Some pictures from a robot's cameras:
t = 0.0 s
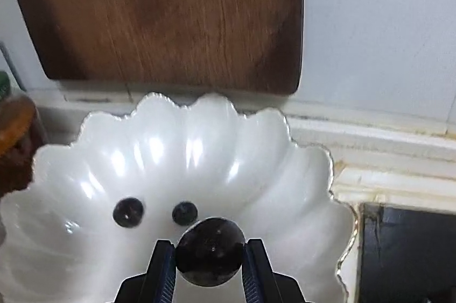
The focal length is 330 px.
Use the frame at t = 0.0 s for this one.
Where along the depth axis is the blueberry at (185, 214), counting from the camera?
0.285 m
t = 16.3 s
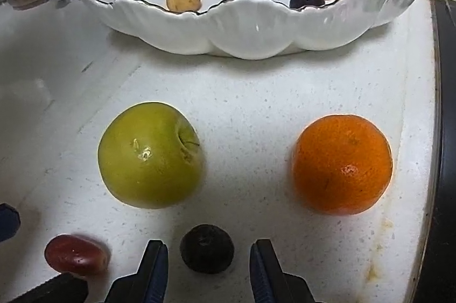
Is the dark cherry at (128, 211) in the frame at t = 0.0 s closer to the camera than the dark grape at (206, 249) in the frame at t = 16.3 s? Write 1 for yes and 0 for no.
0
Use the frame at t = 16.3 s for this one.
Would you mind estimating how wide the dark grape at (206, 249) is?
0.023 m
